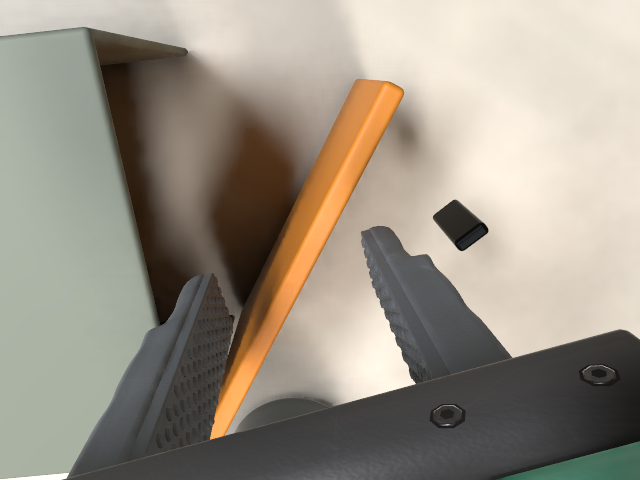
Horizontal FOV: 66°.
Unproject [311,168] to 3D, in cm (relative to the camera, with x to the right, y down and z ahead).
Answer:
(-0.5, -4.0, 27.9)

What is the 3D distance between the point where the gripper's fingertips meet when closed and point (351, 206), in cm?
11.0

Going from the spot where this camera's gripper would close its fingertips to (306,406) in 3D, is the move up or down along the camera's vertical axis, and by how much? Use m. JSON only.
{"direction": "down", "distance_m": 0.091}

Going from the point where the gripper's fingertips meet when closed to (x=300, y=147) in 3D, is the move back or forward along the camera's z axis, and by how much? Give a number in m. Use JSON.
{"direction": "forward", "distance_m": 0.090}

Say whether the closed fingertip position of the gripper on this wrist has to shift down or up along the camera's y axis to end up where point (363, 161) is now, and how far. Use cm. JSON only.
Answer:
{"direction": "up", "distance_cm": 4.1}

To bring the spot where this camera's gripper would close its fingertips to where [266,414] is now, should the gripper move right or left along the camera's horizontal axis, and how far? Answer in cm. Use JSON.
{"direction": "left", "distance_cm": 2.4}

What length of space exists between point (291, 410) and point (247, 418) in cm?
3.2

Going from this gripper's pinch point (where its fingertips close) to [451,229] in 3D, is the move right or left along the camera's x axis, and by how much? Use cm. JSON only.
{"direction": "right", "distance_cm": 6.7}

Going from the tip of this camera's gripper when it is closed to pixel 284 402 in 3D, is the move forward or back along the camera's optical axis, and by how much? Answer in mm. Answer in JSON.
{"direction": "forward", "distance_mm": 132}

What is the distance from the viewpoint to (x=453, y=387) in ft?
0.23

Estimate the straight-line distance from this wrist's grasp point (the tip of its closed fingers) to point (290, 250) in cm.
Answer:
1.7

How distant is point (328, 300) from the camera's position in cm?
30.5

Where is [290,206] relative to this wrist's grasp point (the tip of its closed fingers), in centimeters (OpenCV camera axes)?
(-0.8, -3.4, 10.0)

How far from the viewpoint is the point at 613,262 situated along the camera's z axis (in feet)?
0.98

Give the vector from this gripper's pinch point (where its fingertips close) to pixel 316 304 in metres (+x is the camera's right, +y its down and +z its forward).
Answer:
(0.007, 0.025, 0.121)

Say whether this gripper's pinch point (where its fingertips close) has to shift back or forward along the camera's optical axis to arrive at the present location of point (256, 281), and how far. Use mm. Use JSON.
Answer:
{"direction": "forward", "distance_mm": 112}

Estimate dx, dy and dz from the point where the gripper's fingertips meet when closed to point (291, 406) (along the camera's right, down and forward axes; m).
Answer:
(-0.009, 0.091, 0.128)

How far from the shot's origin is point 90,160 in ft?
0.51

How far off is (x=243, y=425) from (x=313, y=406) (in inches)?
1.83
